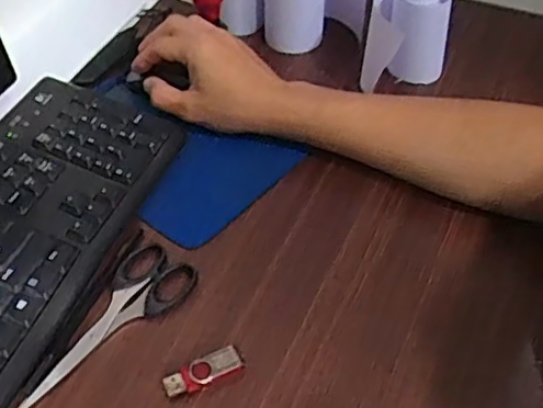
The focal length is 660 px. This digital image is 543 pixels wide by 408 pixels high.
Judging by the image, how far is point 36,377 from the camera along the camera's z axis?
0.433m

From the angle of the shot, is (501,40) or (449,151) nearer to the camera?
(449,151)

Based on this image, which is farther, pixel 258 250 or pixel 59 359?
pixel 258 250

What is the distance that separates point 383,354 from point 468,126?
0.190 m

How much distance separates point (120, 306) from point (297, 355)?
13.2cm

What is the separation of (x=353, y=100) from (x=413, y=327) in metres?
0.193

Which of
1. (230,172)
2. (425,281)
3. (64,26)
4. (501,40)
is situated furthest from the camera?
(64,26)

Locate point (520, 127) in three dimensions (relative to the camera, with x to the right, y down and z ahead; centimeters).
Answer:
(18.9, -5.8, 50.8)

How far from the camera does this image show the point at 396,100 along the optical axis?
545 mm

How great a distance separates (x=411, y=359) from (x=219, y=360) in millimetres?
133

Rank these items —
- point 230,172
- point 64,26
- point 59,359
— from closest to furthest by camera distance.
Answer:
point 59,359 → point 230,172 → point 64,26

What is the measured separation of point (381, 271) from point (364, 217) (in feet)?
0.157

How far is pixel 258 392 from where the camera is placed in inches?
17.10

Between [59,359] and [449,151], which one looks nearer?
[59,359]

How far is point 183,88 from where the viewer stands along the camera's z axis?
1.959 feet

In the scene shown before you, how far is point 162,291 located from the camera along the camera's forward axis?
0.482 meters

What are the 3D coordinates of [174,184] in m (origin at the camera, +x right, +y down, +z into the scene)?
(-0.080, -0.016, 0.544)

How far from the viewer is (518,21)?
2.251ft

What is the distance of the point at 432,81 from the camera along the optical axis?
66.9 cm

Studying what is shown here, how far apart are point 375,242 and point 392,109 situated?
0.112m

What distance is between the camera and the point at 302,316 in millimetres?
475

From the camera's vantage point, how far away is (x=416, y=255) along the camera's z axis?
50.8 centimetres

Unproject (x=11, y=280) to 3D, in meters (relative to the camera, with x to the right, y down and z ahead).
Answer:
(-0.185, 0.054, 0.465)
